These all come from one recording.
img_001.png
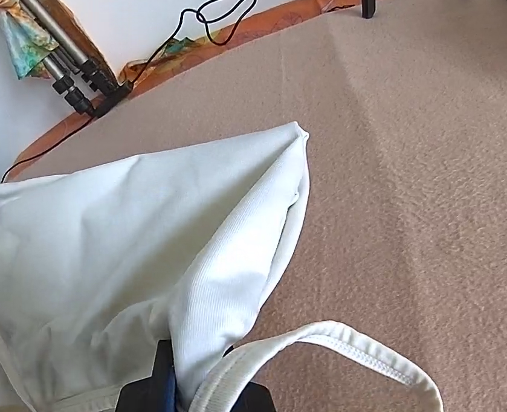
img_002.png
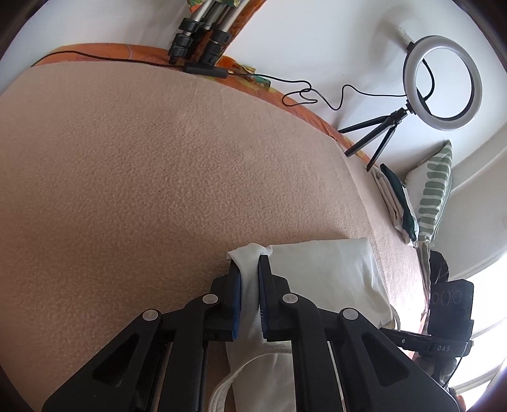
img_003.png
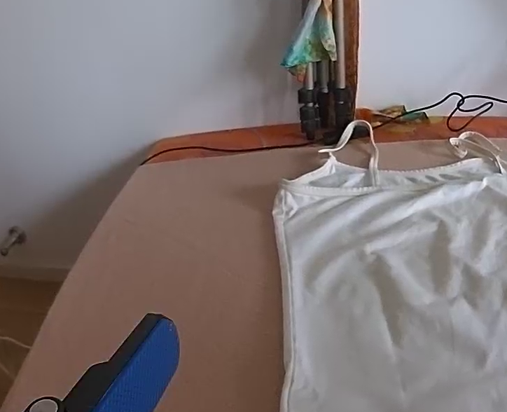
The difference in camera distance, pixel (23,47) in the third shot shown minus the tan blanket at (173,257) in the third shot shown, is 228 millimetres.
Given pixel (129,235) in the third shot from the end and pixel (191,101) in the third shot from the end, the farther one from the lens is pixel (191,101) in the third shot from the end.
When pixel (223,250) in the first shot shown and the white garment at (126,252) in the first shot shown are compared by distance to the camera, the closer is pixel (223,250) in the first shot shown.
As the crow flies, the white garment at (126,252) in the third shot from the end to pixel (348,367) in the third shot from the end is 113 millimetres.
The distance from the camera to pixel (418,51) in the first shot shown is 274 millimetres.
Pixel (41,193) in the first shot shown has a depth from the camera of 161 millimetres.
